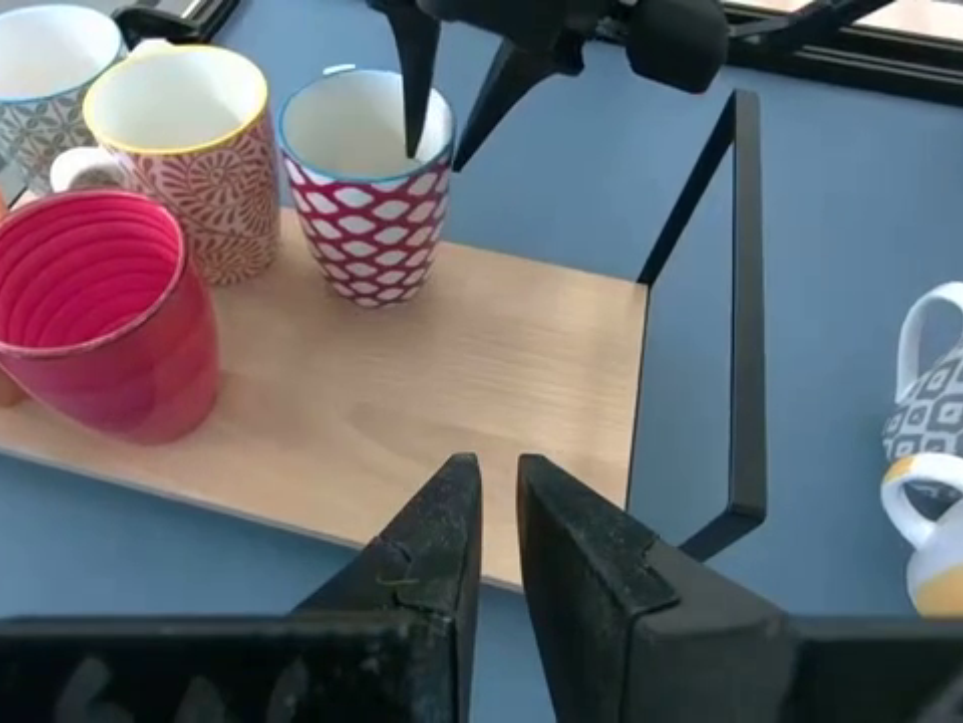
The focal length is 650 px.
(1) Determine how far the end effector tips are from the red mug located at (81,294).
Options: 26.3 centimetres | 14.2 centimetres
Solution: 26.3 centimetres
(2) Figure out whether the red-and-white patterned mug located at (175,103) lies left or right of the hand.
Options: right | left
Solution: left
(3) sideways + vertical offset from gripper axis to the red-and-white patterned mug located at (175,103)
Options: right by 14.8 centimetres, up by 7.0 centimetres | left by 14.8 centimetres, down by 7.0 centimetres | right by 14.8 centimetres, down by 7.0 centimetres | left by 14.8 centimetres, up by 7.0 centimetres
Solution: left by 14.8 centimetres, up by 7.0 centimetres
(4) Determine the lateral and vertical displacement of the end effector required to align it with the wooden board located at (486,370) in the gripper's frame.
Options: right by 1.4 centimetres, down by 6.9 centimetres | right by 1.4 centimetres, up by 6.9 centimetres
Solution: right by 1.4 centimetres, down by 6.9 centimetres
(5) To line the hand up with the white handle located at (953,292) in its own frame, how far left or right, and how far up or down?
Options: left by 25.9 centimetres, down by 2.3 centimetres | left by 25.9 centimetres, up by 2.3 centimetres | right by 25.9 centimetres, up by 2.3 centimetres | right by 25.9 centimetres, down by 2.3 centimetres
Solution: right by 25.9 centimetres, down by 2.3 centimetres
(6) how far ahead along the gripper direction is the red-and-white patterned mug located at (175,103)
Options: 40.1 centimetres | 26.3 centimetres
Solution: 26.3 centimetres
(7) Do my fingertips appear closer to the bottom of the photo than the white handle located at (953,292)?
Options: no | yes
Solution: yes
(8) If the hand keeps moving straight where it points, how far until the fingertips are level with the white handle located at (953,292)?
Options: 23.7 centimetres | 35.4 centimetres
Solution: 23.7 centimetres
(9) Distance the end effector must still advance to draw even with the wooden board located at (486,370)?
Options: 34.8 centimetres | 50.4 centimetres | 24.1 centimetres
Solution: 24.1 centimetres
